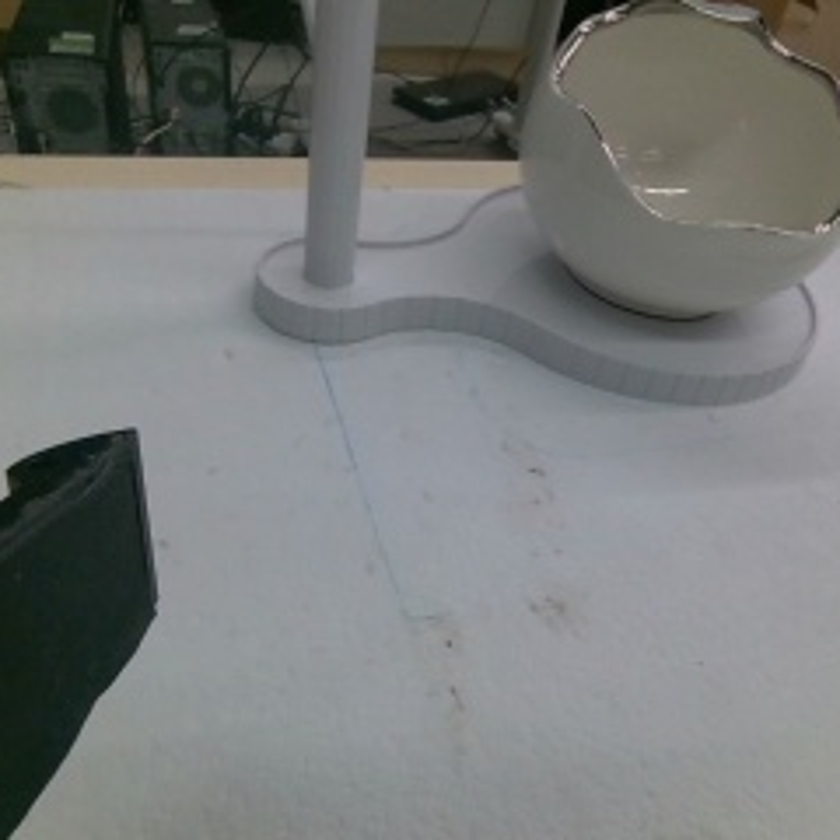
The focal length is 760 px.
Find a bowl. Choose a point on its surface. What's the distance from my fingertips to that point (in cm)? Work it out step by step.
Where the fingertips would meet: at (502, 470), depth: about 11.4 cm
Bowl: at (694, 166), depth: about 35.5 cm
Forward = object depth - fingertip depth = 35.5 - 11.4 = 24.1 cm
Right of the fingertips: about 11.1 cm
Down from the fingertips: about -12.7 cm
Distance = sqrt(forward^2 + right^2 + down^2) = sqrt(24.1^2 + 11.1^2 + (-12.7)^2) = 29.4 cm
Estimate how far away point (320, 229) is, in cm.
28.9
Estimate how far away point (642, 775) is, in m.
0.186
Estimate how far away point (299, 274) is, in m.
0.306
